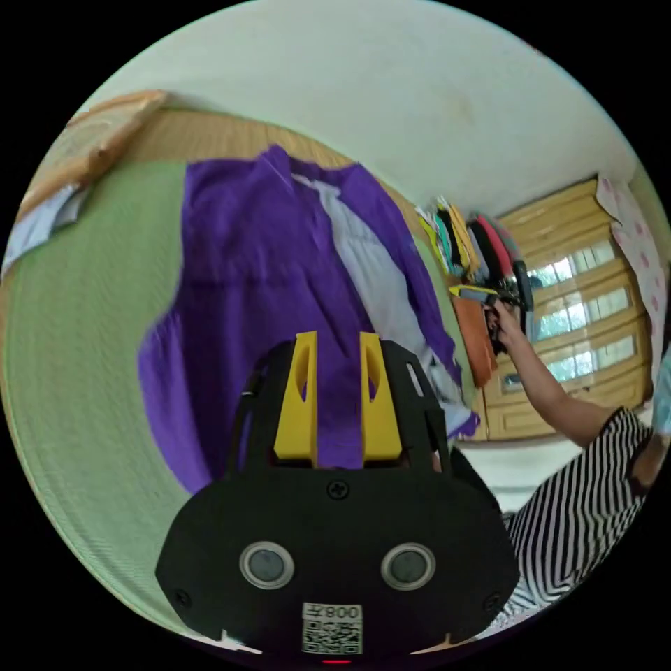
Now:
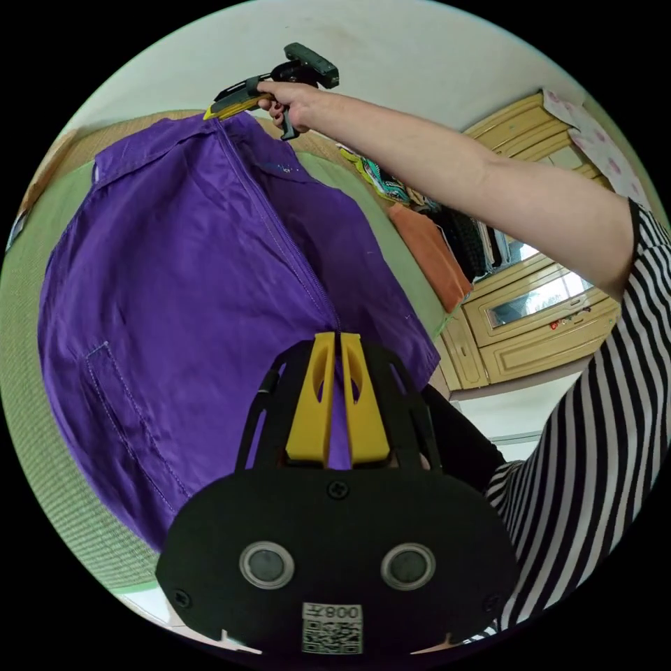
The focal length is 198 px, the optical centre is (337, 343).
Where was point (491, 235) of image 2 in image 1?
[522, 316]
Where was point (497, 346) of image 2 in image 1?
[502, 408]
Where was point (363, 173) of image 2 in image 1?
[435, 248]
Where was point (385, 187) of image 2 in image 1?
[451, 268]
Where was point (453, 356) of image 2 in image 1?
hidden
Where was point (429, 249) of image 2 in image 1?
[473, 329]
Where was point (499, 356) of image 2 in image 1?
[502, 417]
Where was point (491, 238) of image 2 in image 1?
[522, 319]
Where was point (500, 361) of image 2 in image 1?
[501, 421]
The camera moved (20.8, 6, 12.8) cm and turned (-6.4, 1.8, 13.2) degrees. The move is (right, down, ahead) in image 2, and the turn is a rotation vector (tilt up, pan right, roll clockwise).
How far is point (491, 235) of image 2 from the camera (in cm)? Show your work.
In image 1: (522, 316)
Lens distortion: too large to triangulate
Estimated depth ≈ 74.2 cm
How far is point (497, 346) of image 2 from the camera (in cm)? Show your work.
In image 1: (502, 408)
Lens distortion: too large to triangulate
Estimated depth ≈ 127.2 cm
